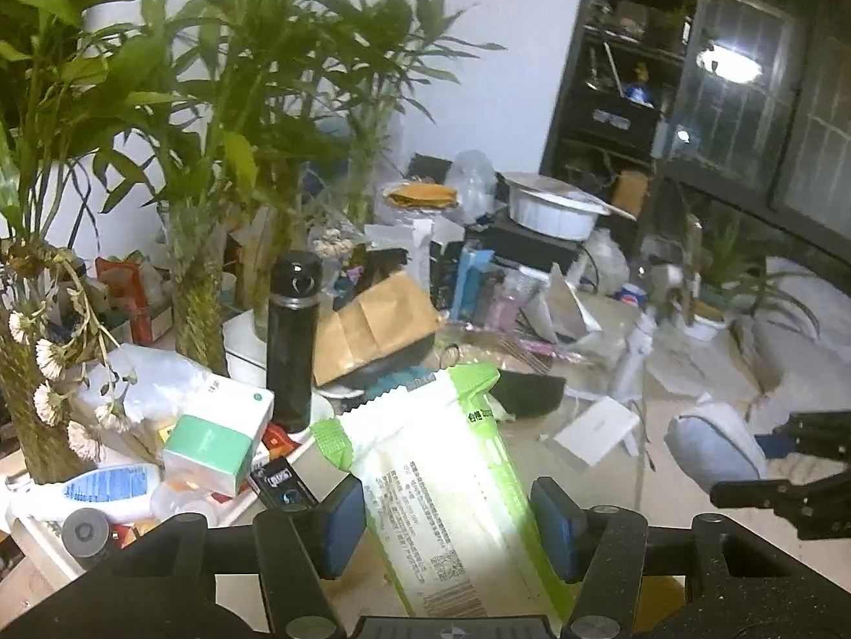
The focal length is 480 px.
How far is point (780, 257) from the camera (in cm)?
165.4
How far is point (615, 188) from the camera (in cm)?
138.7
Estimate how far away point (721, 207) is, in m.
1.80
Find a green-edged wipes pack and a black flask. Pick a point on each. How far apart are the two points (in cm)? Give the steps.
Green-edged wipes pack: pixel (450, 520), depth ≈ 12.6 cm
Black flask: pixel (299, 271), depth ≈ 50.0 cm
Gap in the image plane ≈ 22.3 cm
Depth gap = 50.0 − 12.6 = 37.4 cm
Total distance = √(gap in the image plane² + depth gap²) = √(22.3² + 37.4²) = 43.5 cm
